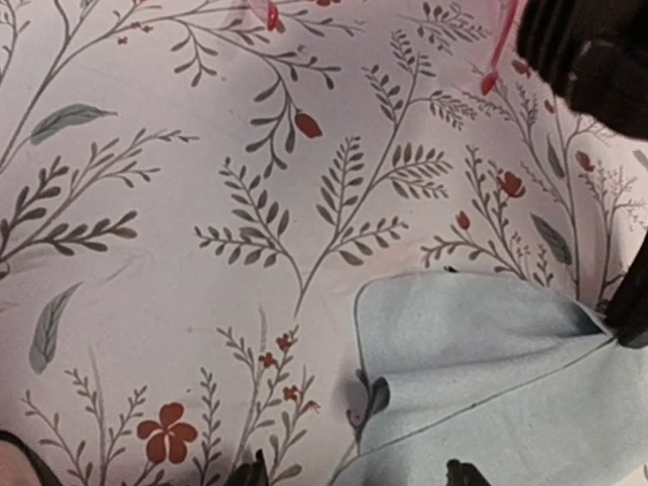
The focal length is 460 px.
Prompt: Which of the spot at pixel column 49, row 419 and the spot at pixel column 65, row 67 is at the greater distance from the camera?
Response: spot at pixel column 65, row 67

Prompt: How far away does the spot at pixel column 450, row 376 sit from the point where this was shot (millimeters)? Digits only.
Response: 119

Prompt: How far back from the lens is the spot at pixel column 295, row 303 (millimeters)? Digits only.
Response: 120

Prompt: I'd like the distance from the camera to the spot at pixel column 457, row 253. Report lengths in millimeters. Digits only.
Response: 142

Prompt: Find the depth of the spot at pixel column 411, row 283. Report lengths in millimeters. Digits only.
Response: 132

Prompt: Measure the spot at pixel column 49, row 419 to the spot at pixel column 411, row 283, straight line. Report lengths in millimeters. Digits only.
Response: 105

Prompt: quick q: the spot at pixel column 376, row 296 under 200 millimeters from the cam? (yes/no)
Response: yes

